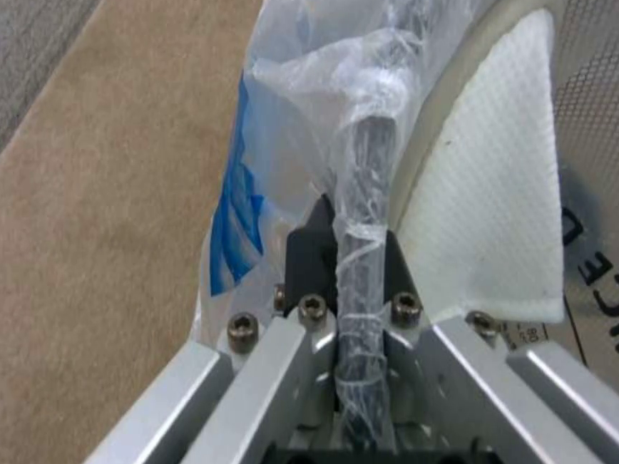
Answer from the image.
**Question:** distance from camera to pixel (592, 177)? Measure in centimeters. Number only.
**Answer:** 19.5

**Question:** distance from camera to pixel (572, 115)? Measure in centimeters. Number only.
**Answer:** 19.0

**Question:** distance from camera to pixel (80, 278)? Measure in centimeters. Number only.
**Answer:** 39.3

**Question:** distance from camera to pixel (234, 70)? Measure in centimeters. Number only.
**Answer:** 50.0

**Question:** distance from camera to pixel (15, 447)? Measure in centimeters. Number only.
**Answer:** 33.8

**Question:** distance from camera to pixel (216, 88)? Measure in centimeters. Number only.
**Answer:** 48.8

